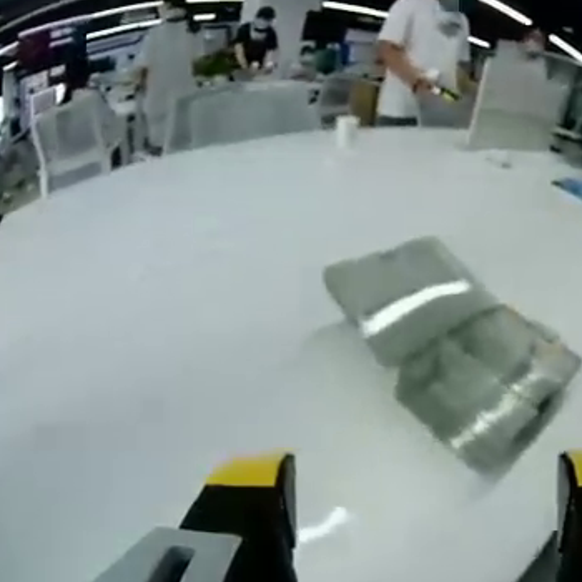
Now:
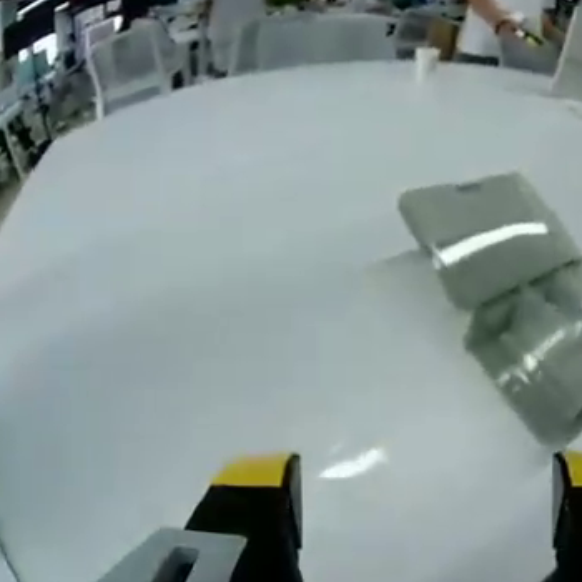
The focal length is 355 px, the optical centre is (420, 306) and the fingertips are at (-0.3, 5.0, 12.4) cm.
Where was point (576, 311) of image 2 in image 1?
[497, 354]
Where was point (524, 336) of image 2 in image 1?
[451, 382]
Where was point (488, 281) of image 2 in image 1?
[412, 340]
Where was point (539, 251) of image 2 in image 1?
[457, 307]
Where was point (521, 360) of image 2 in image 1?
[450, 403]
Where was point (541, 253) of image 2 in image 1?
[459, 308]
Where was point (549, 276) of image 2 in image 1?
[466, 326]
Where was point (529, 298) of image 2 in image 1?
[449, 347]
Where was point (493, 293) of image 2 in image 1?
[415, 347]
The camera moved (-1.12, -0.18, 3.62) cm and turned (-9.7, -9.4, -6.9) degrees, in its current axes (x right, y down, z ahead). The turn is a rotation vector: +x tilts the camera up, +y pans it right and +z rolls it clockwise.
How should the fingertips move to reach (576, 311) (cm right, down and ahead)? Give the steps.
In image 1: (497, 354)
Lens distortion: too large to triangulate
Estimated depth: about 28.5 cm
Right of the camera: about 13.4 cm
Down from the camera: about 0.5 cm
From the fingertips = (right, down, depth) - fingertips = (13.4, 0.5, 28.5) - (-0.3, 5.0, 12.4) = (13.7, -4.5, 16.1) cm
If I closed now, would that point be between the fingertips? no
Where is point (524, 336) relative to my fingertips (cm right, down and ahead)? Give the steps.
In image 1: (451, 382)
Lens distortion: too large to triangulate
Estimated depth: about 27.2 cm
Right of the camera: about 8.3 cm
Down from the camera: about 2.4 cm
From the fingertips = (right, down, depth) - fingertips = (8.3, 2.4, 27.2) - (-0.3, 5.0, 12.4) = (8.6, -2.6, 14.8) cm
If I closed now, would that point be between the fingertips? no
